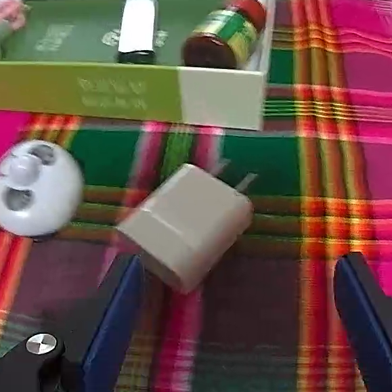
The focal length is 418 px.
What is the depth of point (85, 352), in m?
0.07
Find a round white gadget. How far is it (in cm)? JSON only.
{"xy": [35, 193], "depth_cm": 15.3}
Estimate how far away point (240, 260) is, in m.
0.15
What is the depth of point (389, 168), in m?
0.18
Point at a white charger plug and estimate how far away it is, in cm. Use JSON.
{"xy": [188, 231], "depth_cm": 14.2}
